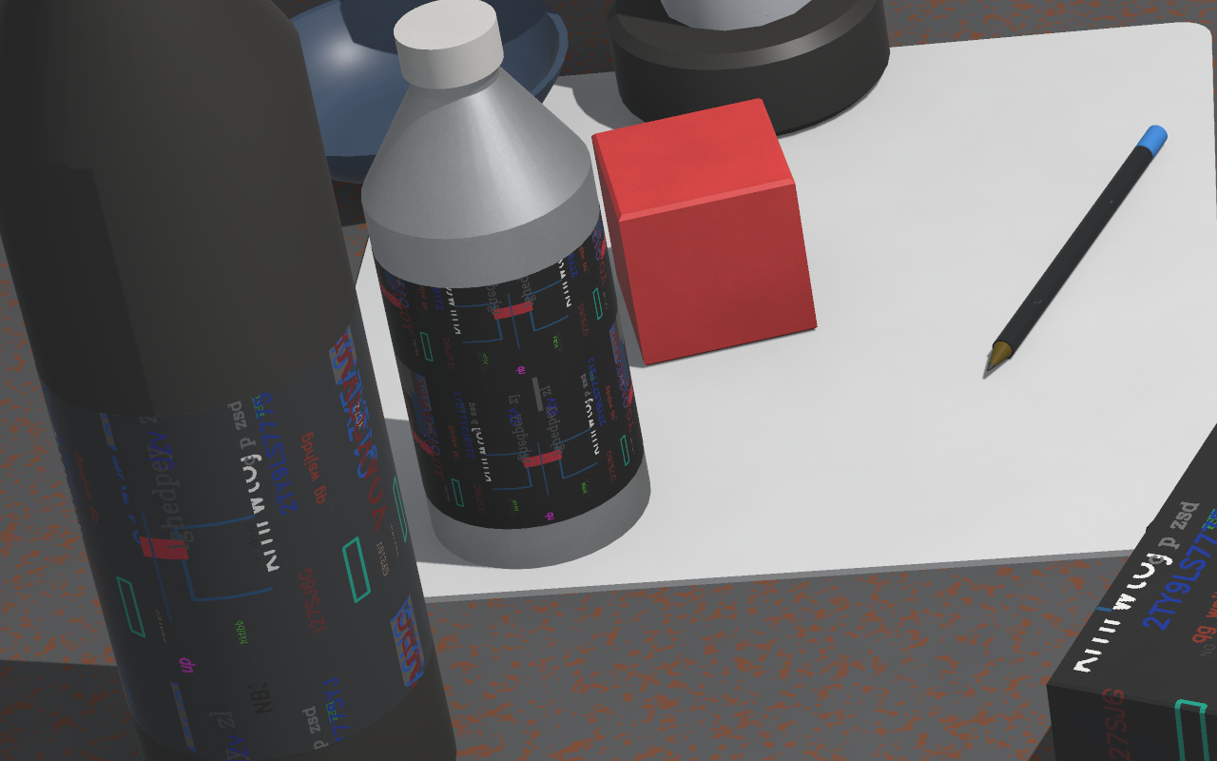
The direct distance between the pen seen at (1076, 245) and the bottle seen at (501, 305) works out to twenty-three centimetres.
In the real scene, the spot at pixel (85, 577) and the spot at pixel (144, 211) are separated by twenty-eight centimetres, point to point.
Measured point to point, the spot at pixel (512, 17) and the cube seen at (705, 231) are twenty-two centimetres apart.
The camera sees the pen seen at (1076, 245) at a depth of one hundred forty-two centimetres.
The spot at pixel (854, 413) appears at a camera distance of one hundred thirty-seven centimetres.
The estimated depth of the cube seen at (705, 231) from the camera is one hundred thirty-nine centimetres.
